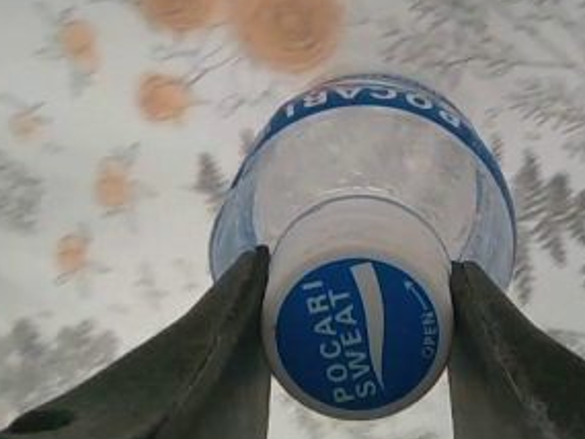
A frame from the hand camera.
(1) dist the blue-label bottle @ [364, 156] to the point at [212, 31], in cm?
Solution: around 16.4cm
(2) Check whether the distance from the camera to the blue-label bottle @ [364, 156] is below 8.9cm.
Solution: no
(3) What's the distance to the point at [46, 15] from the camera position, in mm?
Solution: around 304mm
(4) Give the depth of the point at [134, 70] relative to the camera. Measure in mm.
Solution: around 305mm
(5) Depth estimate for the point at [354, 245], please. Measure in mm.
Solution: around 119mm
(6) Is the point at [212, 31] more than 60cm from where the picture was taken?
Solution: no
